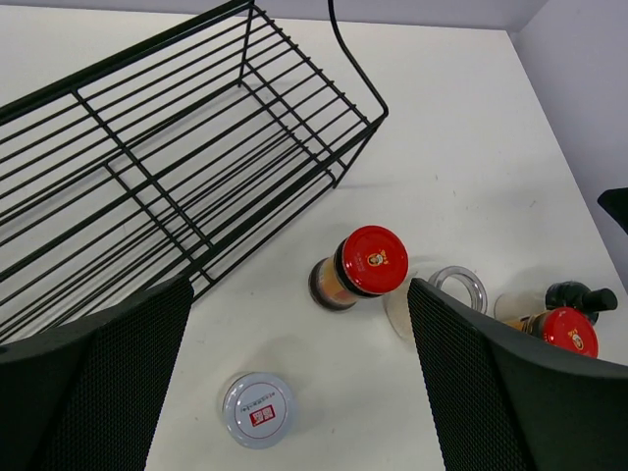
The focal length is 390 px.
**In terms of depth, which comes first from the camera: the spot at pixel 350,144 or the spot at pixel 557,372? Return JSON.**
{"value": "spot at pixel 557,372"}

**In terms of depth, which comes first from the camera: the spot at pixel 38,147 or the spot at pixel 434,186? Return JSON.**
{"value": "spot at pixel 38,147"}

**In terms of depth, which comes first from the camera: the red-lidded jar near 358,267 or the spot at pixel 393,171? Return JSON.**
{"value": "red-lidded jar near 358,267"}

**In terms of depth, which comes first from the camera: the spot at pixel 160,205 or the spot at pixel 190,439? Return JSON.**
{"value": "spot at pixel 190,439"}

**Can you measure the spot at pixel 434,186 to the red-lidded jar near 358,267 (meters)? Return JSON.**
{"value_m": 0.281}

**dist the spot at pixel 557,372 to the spot at pixel 190,439 (meters)? Return JSON.**
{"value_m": 0.403}

**distance the spot at pixel 393,171 and the spot at pixel 160,205
(Unit: meters) Return JSON.**
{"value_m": 0.322}

